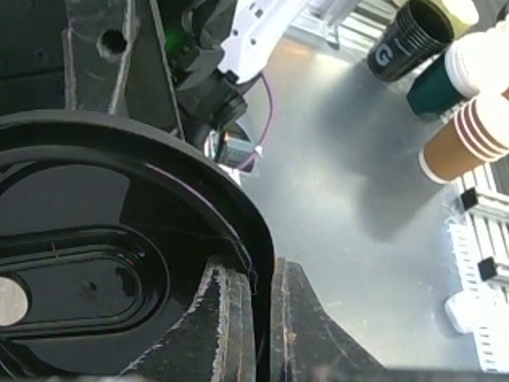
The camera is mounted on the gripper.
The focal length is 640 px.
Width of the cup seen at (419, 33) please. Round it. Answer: 0.07 meters
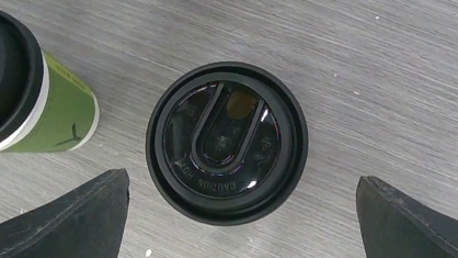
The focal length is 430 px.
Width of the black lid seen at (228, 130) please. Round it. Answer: 0.09 meters
